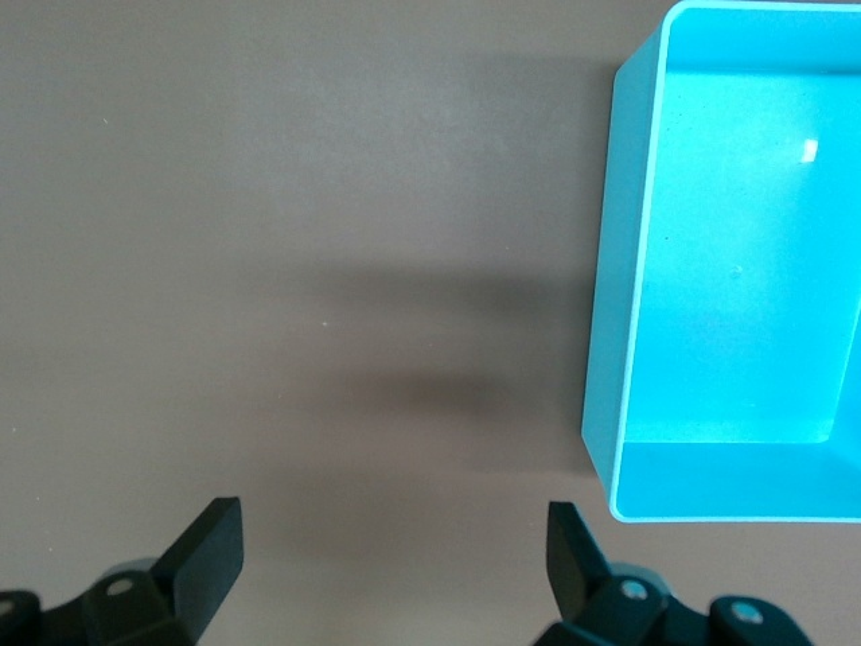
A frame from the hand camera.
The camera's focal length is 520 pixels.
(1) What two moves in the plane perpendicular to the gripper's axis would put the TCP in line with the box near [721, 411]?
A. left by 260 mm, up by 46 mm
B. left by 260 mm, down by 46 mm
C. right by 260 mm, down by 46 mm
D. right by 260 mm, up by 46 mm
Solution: C
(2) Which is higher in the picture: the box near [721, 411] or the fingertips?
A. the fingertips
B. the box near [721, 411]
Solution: B
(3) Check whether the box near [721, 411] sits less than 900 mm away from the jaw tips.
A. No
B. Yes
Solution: B
